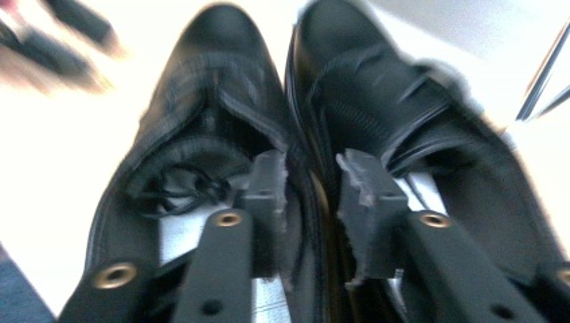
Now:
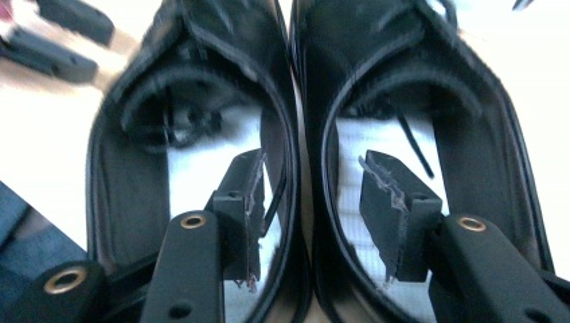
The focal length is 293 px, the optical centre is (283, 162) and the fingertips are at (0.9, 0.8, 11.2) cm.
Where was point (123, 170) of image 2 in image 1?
[121, 233]
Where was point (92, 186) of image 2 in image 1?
[95, 240]
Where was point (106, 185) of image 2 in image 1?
[106, 243]
